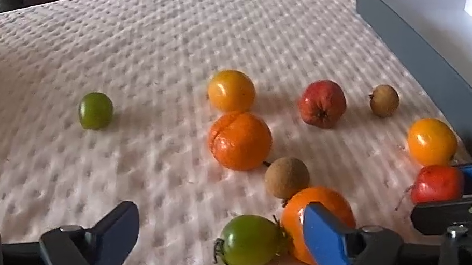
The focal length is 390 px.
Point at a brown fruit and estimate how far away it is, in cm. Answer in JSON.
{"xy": [287, 177], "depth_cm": 21.7}
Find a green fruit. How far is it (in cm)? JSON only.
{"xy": [249, 242], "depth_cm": 17.9}
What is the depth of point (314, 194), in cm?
18.7
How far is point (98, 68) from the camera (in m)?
0.37
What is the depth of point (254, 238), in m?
0.18
